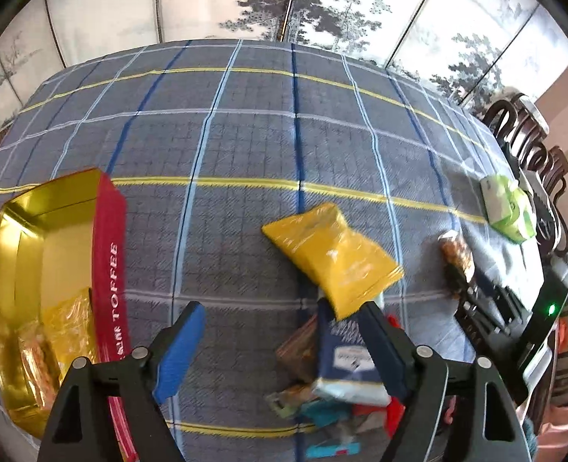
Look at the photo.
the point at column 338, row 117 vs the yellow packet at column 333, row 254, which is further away the point at column 338, row 117
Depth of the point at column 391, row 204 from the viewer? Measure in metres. 0.238 metres
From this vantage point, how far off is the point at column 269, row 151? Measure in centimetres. 23.3 centimetres
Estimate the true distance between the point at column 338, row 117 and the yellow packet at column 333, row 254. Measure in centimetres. 20.8 centimetres
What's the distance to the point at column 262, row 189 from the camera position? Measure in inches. 8.4 inches
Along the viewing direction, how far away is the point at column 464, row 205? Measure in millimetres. 272 millimetres
